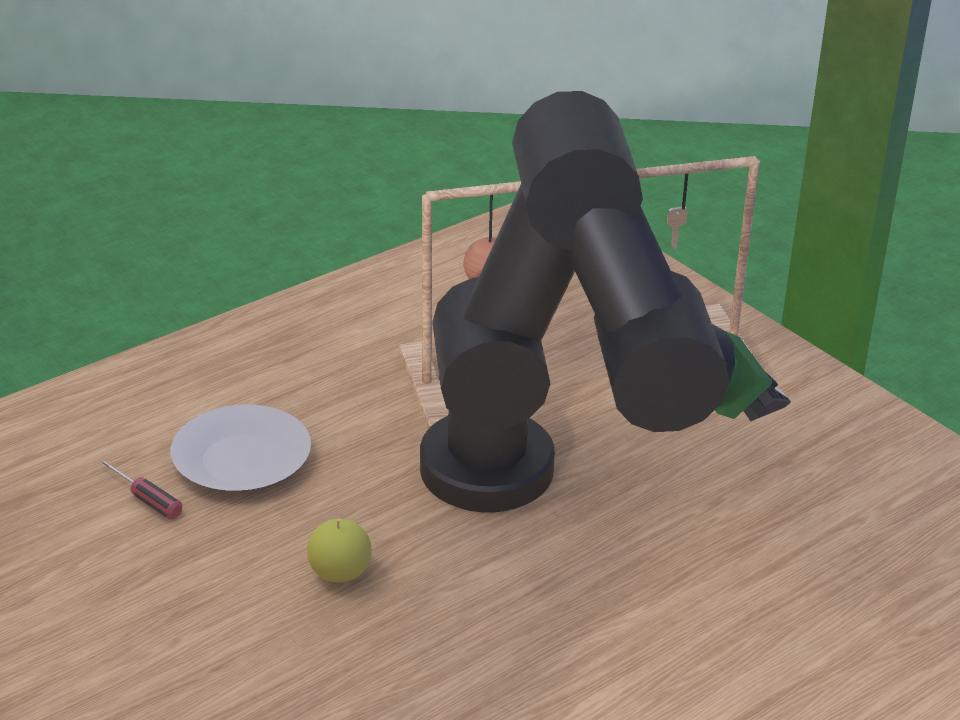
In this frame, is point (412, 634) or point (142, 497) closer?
point (412, 634)

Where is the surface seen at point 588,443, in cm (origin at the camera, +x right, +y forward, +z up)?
(11.9, 188.5, -9.1)

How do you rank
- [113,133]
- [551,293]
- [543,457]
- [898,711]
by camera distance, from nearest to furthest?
[898,711]
[551,293]
[543,457]
[113,133]

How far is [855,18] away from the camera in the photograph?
2.794 metres

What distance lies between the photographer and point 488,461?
178.1 centimetres

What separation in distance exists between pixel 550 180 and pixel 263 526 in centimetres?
47.8

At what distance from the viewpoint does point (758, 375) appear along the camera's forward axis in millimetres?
1699

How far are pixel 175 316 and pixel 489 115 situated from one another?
3.786ft

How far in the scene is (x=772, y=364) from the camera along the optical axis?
201.4cm

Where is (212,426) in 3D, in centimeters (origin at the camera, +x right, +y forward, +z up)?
(-29.1, 187.6, -7.2)

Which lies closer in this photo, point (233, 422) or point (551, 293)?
point (551, 293)

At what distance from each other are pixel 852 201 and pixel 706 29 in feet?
4.673

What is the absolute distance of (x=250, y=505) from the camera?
1.789m

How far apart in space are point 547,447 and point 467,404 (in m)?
0.144

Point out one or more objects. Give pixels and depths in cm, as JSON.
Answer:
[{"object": "key", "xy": [675, 222], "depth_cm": 191.3}, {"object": "plate", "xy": [240, 447], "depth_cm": 186.1}]

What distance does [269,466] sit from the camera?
6.021 ft

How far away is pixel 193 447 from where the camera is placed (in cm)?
184.9

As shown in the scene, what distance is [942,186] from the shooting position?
415.0cm
